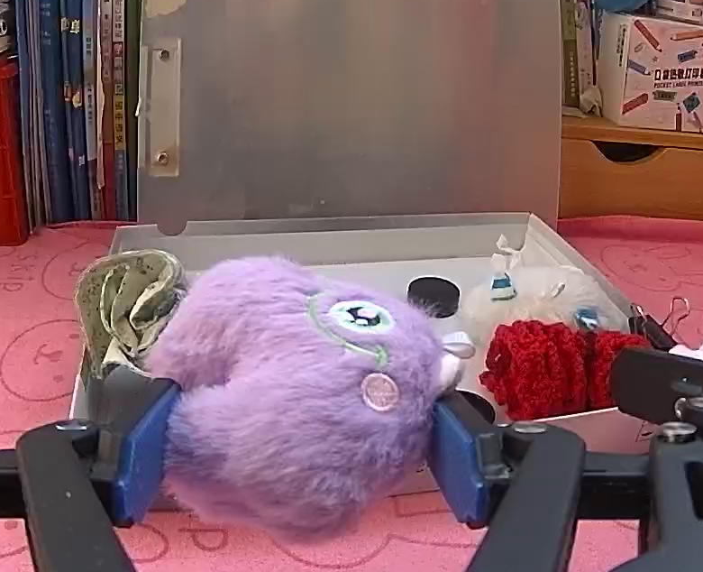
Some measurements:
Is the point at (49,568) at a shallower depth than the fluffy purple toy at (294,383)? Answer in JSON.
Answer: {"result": true}
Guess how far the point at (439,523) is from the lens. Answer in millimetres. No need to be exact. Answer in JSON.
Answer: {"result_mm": 271}
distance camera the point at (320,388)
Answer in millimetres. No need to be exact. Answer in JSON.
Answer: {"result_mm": 134}
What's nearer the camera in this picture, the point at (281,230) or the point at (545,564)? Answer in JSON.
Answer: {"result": "point at (545,564)"}
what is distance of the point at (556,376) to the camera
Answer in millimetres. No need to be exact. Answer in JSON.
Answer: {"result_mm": 310}
